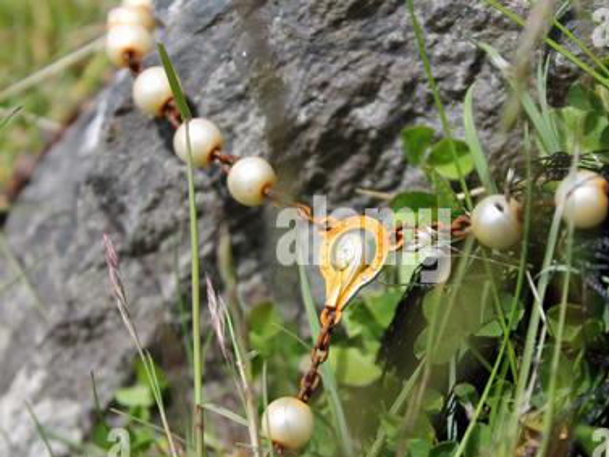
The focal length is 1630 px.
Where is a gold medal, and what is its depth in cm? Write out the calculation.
Pixel: (351, 257)
Endpoints: (330, 309), (369, 217)
Span in pixels = sqrt((369 - 330)^2 + (309 - 217)^2) = 100 px
Real span ≈ 1.5 cm
Distance = focal length * real span / span in pixels = 1630 * 1.5 / 100 = 24.4 cm
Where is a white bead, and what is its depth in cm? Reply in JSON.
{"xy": [583, 199], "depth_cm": 22.7}
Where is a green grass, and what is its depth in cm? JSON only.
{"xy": [194, 270], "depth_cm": 23.5}
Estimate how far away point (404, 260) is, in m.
0.26
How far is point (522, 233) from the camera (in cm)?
23.4
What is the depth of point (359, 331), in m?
0.28
